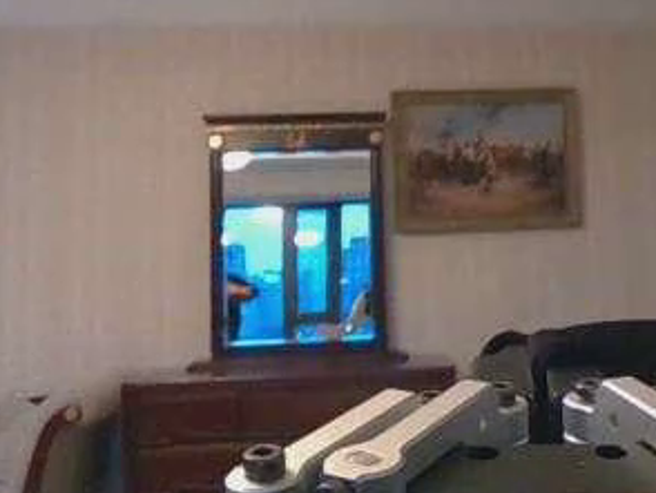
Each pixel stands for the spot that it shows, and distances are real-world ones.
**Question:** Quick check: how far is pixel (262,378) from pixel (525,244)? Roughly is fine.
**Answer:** 4 feet.

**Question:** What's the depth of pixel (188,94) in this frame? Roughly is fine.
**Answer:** 12 feet.

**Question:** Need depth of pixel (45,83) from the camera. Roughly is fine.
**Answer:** 12 feet.

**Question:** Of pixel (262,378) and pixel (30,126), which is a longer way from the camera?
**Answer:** Pixel (30,126).

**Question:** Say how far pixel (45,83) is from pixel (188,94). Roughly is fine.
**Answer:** 2 feet.

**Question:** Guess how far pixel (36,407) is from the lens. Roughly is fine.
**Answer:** 11 feet.

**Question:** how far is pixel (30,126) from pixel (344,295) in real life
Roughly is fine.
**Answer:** 5 feet.

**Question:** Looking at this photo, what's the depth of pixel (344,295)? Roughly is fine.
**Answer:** 12 feet.

